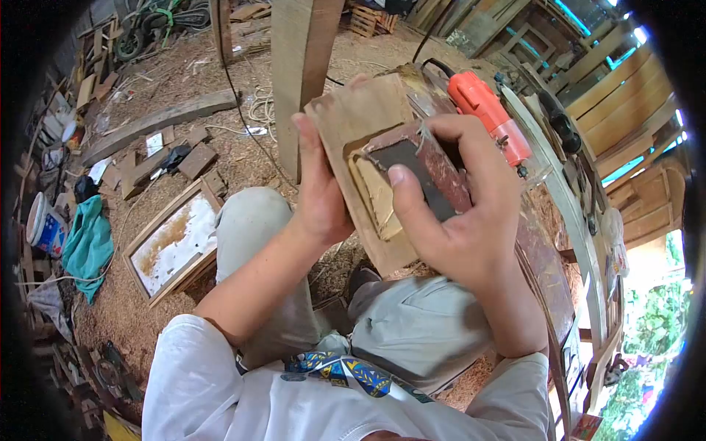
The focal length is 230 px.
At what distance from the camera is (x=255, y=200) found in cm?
30.1

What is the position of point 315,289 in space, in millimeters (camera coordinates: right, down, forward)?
(-151, 229, 799)

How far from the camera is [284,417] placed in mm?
144

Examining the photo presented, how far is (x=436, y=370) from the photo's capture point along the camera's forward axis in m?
0.289

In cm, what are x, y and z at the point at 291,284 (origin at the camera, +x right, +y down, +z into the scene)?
(-7.4, 6.4, 24.4)

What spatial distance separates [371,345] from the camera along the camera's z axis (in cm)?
37.9

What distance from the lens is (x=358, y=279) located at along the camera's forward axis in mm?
777

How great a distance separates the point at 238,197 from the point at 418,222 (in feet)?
0.904

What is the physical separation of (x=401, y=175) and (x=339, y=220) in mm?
89

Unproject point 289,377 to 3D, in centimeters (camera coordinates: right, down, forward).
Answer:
(-8.5, 18.9, 22.9)

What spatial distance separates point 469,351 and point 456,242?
0.244 m

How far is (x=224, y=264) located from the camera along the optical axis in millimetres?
298

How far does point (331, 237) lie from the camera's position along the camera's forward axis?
8.91 inches

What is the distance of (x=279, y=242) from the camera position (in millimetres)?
225

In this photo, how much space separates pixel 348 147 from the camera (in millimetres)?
159
